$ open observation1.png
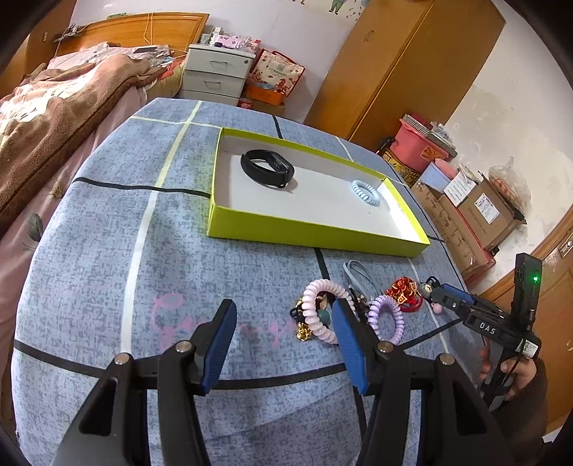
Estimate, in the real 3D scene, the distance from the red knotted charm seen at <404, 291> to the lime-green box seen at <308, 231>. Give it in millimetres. 128
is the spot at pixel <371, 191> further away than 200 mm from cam yes
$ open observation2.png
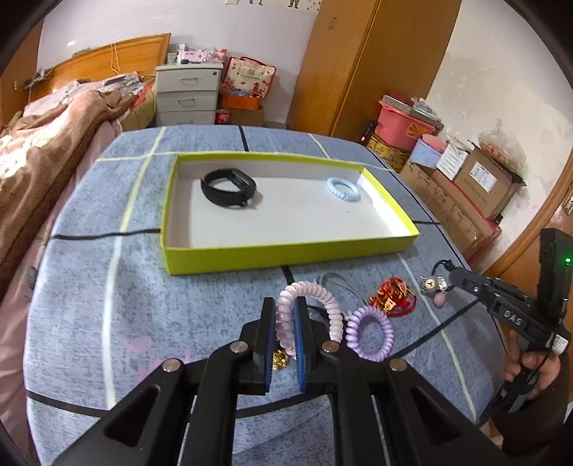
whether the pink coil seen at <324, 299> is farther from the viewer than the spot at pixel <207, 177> no
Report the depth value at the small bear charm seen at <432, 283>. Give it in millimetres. 210
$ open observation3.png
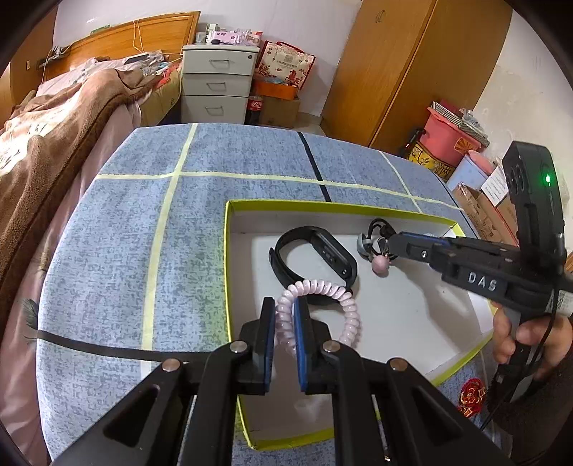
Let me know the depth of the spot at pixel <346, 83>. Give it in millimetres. 1100
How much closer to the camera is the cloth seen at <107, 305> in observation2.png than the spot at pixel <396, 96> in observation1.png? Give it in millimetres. 718
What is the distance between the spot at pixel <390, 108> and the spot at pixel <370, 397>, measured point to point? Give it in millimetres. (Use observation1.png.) 1260
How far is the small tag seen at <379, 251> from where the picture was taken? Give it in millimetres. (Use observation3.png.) 179
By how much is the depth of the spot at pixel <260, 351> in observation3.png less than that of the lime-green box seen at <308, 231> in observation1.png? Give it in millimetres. 107
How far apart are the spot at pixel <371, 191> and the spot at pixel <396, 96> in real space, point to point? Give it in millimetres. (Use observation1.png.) 974
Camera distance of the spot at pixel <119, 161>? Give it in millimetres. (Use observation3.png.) 188
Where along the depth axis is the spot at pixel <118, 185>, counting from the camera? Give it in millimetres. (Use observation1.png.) 161
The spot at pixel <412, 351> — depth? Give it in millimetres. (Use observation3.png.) 141
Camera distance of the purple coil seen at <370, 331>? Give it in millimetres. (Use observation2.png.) 174
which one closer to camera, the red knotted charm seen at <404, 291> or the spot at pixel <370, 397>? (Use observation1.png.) spot at pixel <370, 397>
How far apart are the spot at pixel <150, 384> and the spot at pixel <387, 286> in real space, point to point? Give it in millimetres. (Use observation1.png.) 229
